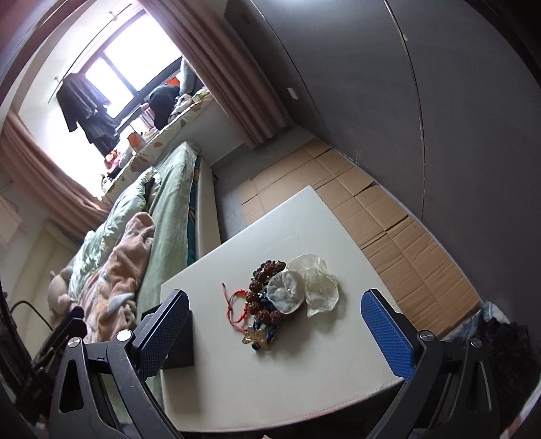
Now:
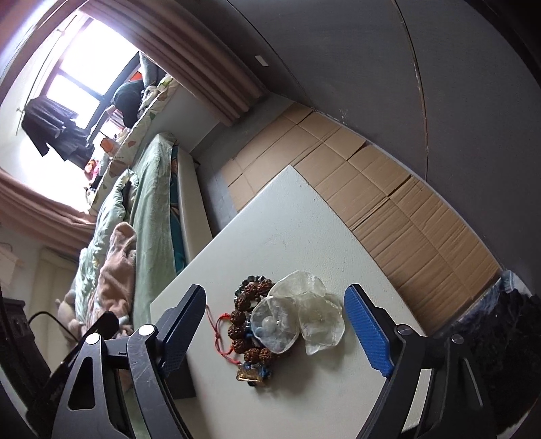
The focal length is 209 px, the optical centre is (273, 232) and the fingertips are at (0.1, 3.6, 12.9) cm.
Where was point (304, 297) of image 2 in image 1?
[311, 273]
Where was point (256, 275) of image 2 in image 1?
[273, 260]
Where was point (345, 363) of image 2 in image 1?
[336, 326]
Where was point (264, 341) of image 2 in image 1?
[275, 304]
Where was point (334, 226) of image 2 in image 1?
[342, 233]
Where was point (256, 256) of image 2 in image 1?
[273, 247]
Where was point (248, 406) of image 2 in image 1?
[246, 370]
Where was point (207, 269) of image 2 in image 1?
[225, 257]
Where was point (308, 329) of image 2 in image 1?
[311, 295]
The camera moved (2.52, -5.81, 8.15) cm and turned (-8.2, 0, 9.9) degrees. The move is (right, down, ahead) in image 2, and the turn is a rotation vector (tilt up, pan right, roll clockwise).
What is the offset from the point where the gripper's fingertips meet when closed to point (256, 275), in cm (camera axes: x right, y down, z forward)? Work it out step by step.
Match in image 1: (273, 260)
Lens distortion: small
With the camera's turn undone = (273, 260) rotated by (8.2, 0, -9.9) degrees = (275, 230)
Disparity in y = 230 - 275 = -45 px
Pixels from centre = 230 - 232 = -2 px
Depth = (focal length × move down - pixels from centre × move ahead) / disparity = (209 × (-5.81) - (-2) × 8.15) / (-45) = (-1214.29 - (-16.3)) / (-45) = -1197.99 / (-45) = 26.6 cm
Right of the camera = (x - centre x) × depth / focal length = (256 - 273) × 26.6 / 209 = -2.2 cm
Down from the camera = (y - centre y) × depth / focal length = (275 - 232) × 26.6 / 209 = 5.5 cm
From the fingertips = (right, down, depth) - fingertips = (-2.2, 5.5, 26.6) - (0.1, 3.6, 12.9) = (-2.3, 1.9, 13.7) cm
Between the fingers? no
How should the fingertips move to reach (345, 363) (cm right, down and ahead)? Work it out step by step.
Match in image 1: (336, 326)
Lens distortion: too large to triangulate
Depth ≈ 16.2 cm
Right of the camera ≈ 6.9 cm
Down from the camera ≈ 12.5 cm
From the fingertips = (right, down, depth) - fingertips = (6.9, 12.5, 16.2) - (0.1, 3.6, 12.9) = (6.8, 8.9, 3.3) cm
Between the fingers? no
